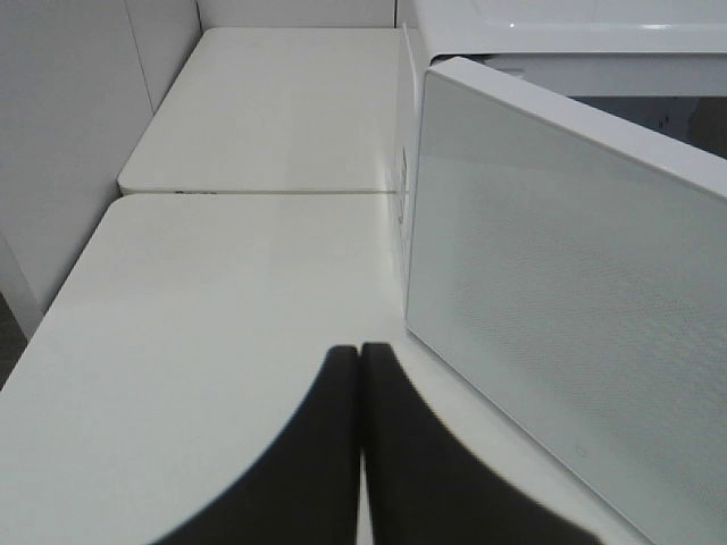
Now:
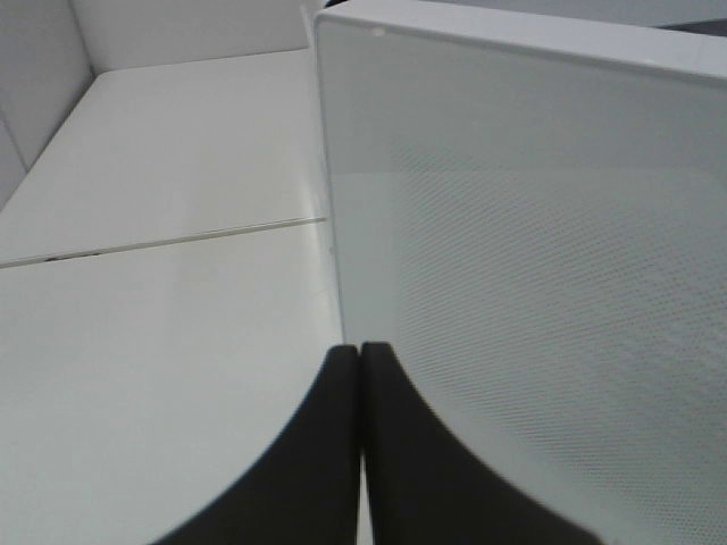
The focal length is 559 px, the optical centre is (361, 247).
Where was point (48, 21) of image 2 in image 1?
out of view
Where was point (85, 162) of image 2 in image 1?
[200, 112]
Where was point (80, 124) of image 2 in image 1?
[193, 75]
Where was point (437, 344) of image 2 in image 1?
[479, 300]
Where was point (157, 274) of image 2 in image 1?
[261, 217]
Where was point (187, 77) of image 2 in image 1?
[286, 43]
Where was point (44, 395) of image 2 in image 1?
[181, 294]
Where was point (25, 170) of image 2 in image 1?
[153, 112]
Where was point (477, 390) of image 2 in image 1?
[500, 333]
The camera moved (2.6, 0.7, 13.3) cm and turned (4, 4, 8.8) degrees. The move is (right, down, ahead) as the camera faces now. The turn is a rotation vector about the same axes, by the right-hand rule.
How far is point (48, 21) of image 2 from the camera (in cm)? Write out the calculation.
In image 1: out of view, so can't triangulate
Estimated depth: about 89.3 cm
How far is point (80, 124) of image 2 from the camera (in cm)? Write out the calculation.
In image 1: (193, 75)
Lens distortion: small
Corrected for the turn = (193, 75) rotated by (-4, -4, -8.8) degrees = (131, 144)
Disparity in x = 131 - 80 = 51 px
Pixels from centre = 131 - 361 = -230 px
Depth = (focal length * move right - pixels from centre * move ahead) / disparity = (559 * 2.6 - (-230) * 13.3) / 51 = (1453.4 - (-3059)) / 51 = 4512.4 / 51 = 88.5 cm
